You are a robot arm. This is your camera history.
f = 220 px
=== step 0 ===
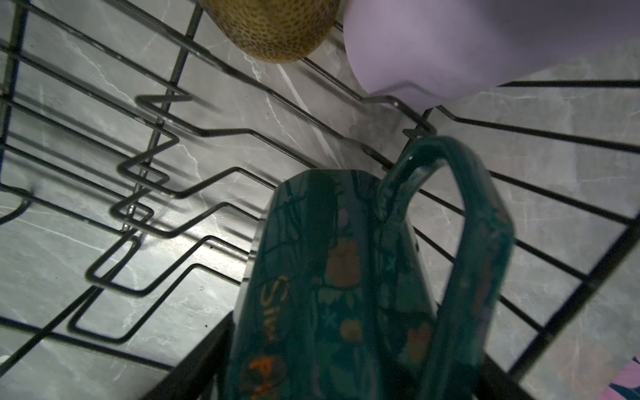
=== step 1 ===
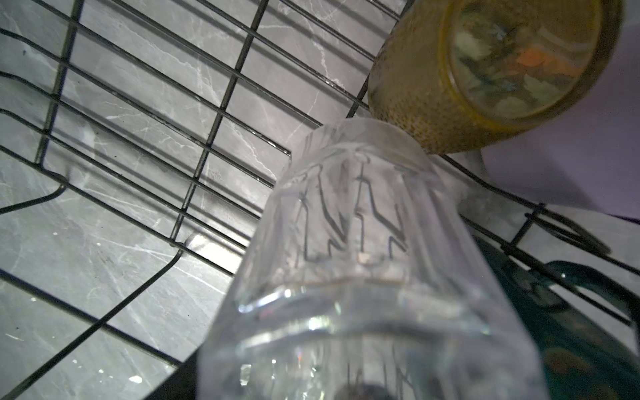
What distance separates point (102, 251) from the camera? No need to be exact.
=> Its depth is about 20 cm.
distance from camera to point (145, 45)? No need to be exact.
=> Estimated at 17 cm.
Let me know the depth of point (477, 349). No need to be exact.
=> I'd say 7 cm.
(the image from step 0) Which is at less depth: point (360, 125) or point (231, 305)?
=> Point (360, 125), I think.
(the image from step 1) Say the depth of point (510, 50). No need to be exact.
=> The camera is 7 cm from point (510, 50).
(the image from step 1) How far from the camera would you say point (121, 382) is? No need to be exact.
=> Around 23 cm.
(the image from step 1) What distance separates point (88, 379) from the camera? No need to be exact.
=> Depth: 23 cm.
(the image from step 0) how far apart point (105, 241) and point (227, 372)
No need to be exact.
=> About 19 cm apart.
